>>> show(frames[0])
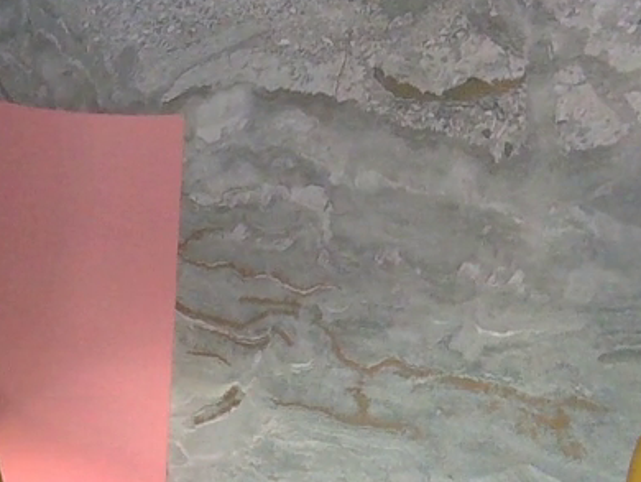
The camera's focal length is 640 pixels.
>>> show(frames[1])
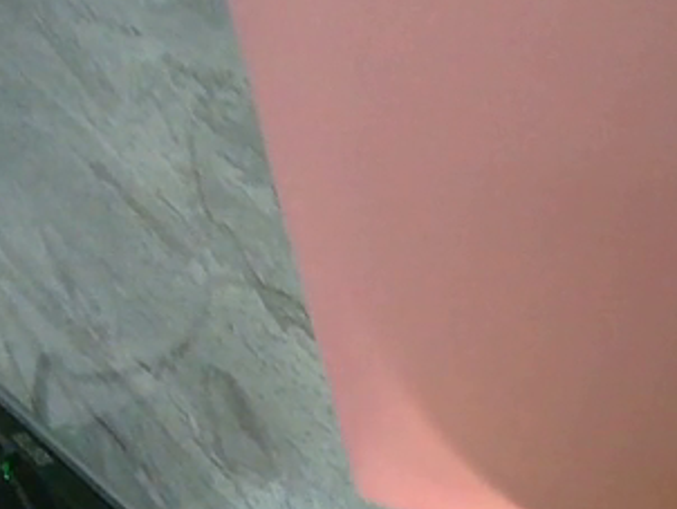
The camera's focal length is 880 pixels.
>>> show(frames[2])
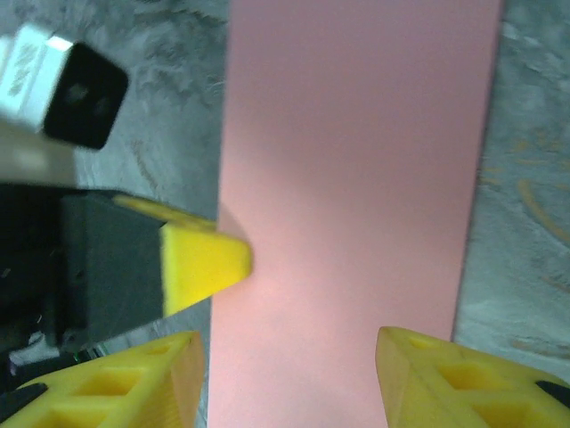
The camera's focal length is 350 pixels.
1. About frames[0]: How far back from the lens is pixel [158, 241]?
21.8 centimetres
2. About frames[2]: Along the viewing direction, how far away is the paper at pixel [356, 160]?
13.6 centimetres
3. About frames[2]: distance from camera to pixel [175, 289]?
13.0 centimetres
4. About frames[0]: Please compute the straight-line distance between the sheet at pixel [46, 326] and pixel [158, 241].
6.0 centimetres
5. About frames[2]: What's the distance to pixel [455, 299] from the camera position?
11.9 centimetres
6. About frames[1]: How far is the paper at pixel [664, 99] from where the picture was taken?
7.3 centimetres
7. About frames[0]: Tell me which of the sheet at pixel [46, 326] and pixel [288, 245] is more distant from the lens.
The sheet at pixel [46, 326]
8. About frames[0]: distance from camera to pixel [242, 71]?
19.7 centimetres
